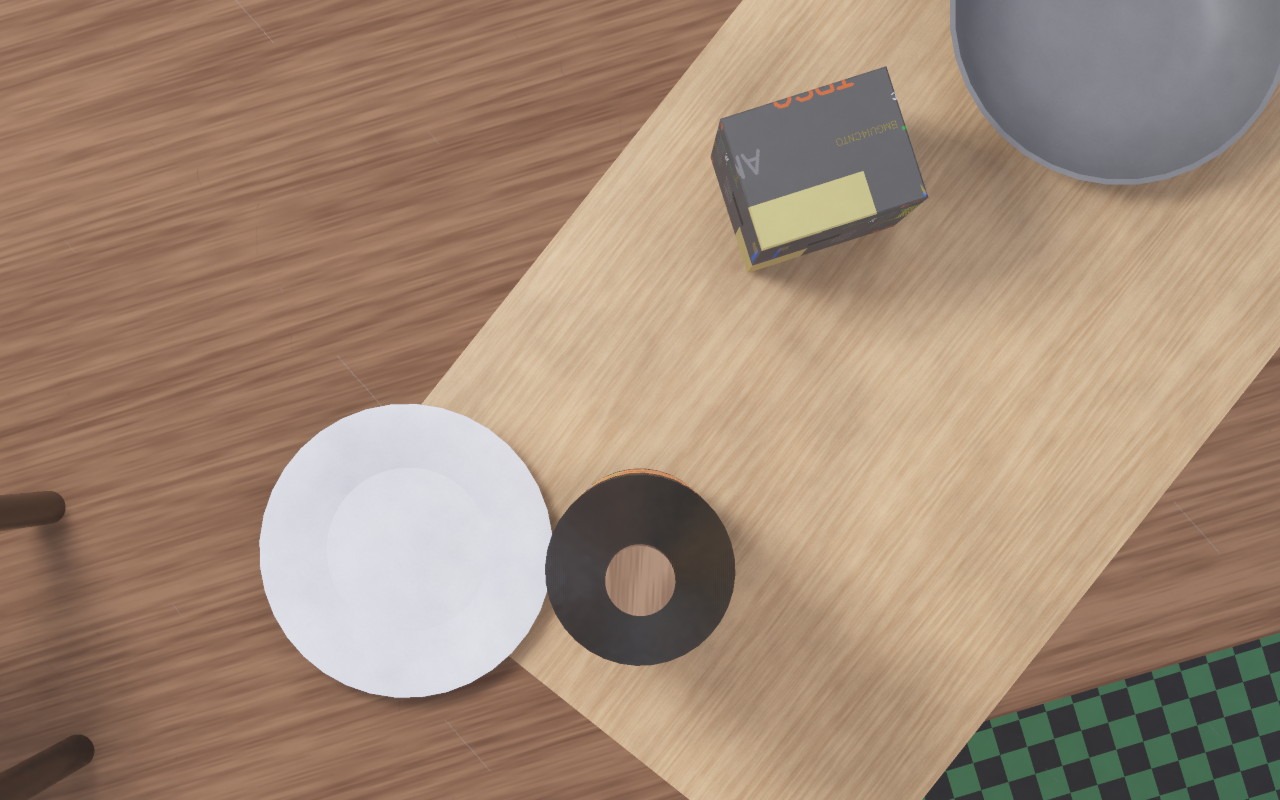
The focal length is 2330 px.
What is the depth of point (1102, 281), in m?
1.310
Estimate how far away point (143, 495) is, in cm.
130.9
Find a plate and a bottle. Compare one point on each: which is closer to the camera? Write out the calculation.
Plate: at (405, 550), depth: about 130.4 cm
Bottle: at (640, 568), depth: about 99.7 cm
Comparison: 99.7 < 130.4
Closer: bottle
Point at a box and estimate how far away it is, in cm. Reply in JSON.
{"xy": [816, 169], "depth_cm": 115.1}
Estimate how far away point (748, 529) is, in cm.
130.8
